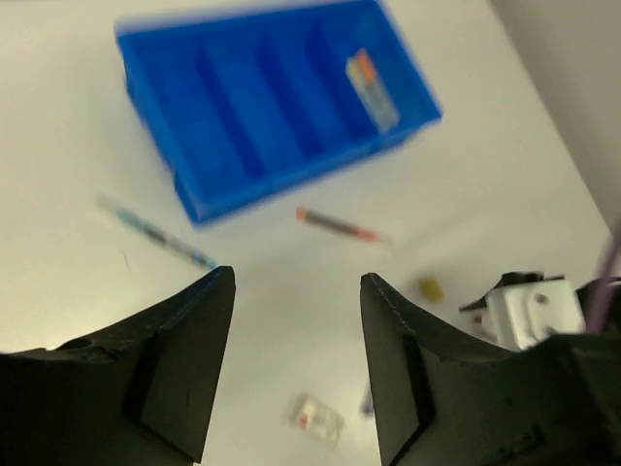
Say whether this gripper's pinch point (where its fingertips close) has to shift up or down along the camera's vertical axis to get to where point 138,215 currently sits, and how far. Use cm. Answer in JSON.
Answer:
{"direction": "up", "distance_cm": 3.9}

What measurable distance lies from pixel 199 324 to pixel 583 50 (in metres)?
0.887

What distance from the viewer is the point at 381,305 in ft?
0.344

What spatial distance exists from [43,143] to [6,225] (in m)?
0.091

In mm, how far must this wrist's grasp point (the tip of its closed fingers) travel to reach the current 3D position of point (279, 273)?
302

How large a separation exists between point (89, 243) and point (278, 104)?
0.916 feet

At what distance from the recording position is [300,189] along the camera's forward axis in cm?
48.7

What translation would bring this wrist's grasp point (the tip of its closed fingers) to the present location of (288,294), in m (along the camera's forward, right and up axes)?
(0.298, -0.020, -0.051)

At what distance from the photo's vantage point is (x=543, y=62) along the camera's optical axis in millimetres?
766

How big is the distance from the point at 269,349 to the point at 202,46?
0.351 m

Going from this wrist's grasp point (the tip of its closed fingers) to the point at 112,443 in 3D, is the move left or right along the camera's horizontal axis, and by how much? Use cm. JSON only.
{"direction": "left", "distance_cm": 2.9}

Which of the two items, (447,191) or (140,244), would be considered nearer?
(140,244)

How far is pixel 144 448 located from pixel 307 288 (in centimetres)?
38.3

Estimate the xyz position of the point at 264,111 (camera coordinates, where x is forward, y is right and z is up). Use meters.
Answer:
(0.490, -0.059, 0.161)

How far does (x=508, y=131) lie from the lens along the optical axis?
686 mm

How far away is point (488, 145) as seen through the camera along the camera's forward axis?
653mm

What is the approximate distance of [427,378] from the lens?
0.064 meters

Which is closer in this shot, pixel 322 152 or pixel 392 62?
pixel 322 152

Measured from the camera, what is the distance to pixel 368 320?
127mm

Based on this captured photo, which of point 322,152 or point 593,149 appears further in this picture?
point 593,149

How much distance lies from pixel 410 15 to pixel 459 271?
1.481 ft

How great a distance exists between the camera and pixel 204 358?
111mm

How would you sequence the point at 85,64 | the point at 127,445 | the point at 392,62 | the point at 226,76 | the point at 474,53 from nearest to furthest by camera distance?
the point at 127,445
the point at 85,64
the point at 226,76
the point at 392,62
the point at 474,53

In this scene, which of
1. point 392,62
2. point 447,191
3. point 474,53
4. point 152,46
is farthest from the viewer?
point 474,53

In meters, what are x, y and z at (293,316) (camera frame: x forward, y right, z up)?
(0.443, -0.020, -0.092)

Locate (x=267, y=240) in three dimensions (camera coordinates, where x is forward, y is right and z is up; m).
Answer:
(0.453, -0.051, -0.005)

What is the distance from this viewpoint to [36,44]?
40.4 cm
